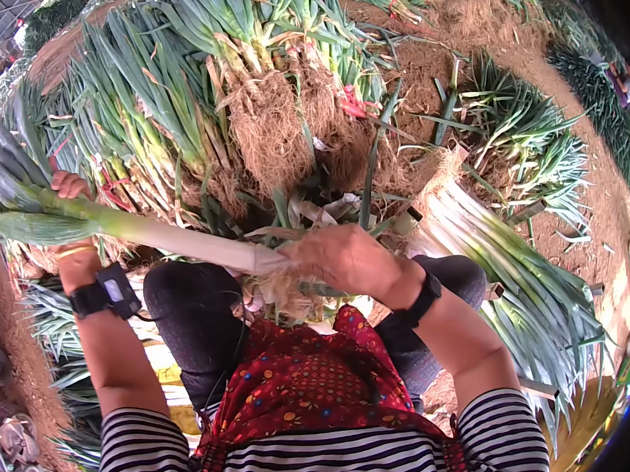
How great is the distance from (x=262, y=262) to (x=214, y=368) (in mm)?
267

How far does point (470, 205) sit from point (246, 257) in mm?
676

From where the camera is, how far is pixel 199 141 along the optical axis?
70.5cm

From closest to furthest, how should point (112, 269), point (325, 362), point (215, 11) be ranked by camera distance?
point (112, 269), point (325, 362), point (215, 11)

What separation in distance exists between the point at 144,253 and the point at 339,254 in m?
0.825

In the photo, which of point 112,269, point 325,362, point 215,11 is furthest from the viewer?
point 215,11

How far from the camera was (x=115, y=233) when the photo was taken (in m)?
0.231

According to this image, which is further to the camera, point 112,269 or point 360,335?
point 360,335

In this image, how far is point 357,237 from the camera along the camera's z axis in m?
0.282

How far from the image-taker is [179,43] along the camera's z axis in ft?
2.023

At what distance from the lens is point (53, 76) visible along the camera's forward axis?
1.340 metres

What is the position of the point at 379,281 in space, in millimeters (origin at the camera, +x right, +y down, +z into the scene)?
(71, 49, 282)

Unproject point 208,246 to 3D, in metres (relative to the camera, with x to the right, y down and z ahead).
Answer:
(-0.114, 0.012, 0.270)

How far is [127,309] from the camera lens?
0.793ft

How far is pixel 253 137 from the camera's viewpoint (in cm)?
59.3

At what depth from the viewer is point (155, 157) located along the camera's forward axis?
0.688 meters

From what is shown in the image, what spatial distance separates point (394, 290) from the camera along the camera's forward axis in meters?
0.287

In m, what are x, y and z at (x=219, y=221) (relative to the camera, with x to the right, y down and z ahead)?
(-0.302, -0.047, 0.801)

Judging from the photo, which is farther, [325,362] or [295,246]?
[325,362]

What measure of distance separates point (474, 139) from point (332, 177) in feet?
2.493

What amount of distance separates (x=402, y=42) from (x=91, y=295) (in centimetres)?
169.5

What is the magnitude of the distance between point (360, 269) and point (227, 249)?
0.143m
